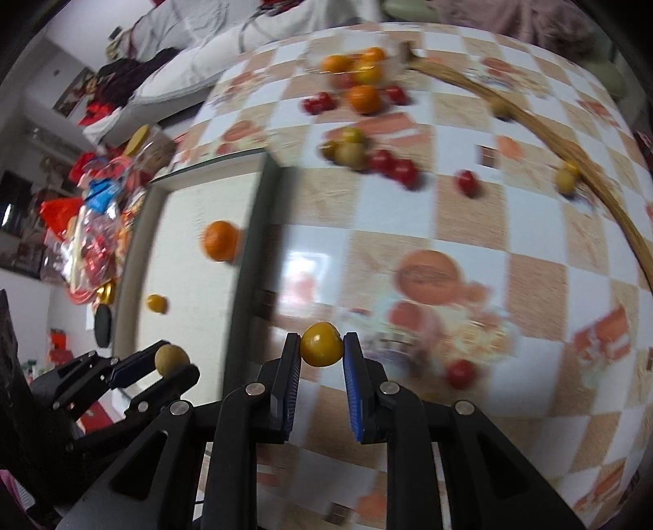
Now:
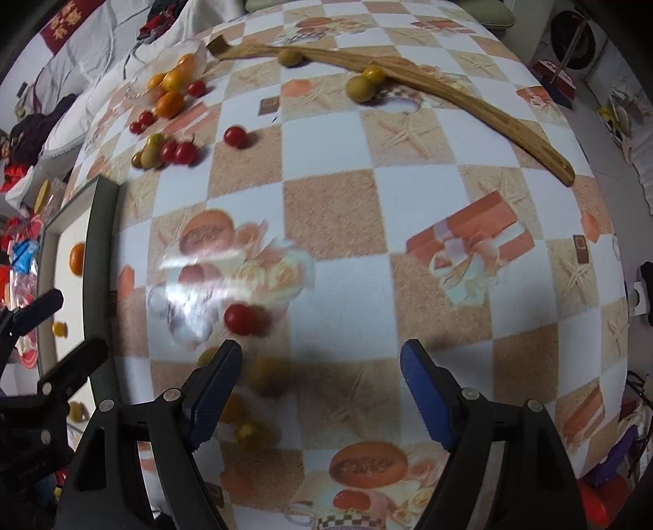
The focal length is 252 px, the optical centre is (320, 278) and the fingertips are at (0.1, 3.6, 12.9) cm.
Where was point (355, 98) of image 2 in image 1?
[561, 188]
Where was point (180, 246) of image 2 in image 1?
[395, 279]
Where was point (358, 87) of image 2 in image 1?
[567, 183]
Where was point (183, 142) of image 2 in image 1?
[403, 158]
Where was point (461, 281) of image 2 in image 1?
[591, 371]
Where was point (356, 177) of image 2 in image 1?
[556, 271]
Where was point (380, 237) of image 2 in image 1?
[561, 327]
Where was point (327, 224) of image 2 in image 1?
[533, 306]
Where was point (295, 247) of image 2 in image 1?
[510, 319]
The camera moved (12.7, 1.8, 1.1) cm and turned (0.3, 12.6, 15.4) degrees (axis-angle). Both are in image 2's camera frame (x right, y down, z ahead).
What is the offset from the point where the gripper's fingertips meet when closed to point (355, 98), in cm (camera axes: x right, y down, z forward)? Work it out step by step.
Match in image 1: (561, 188)
Lens distortion: too large to triangulate
Depth by eye ~ 16.7 cm
Right of the camera ~ 2.9 cm
Down from the camera ~ -14.9 cm
Offset = (right, down, depth) - fingertips = (2.9, -14.9, 16.7) - (0.1, 3.6, 12.9) = (2.8, -18.5, 3.8) cm
Is that point where the fingertips would close? no
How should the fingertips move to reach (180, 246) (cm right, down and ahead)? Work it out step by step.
Match in image 1: (395, 279)
Lens distortion: too large to triangulate
Depth by eye ~ 18.1 cm
Right of the camera ~ -11.4 cm
Down from the camera ~ -2.6 cm
Offset = (right, down, depth) - fingertips = (-11.4, -2.6, 18.1) - (0.1, 3.6, 12.9) = (-11.5, -6.2, 5.2) cm
Is that point where the fingertips would close? no
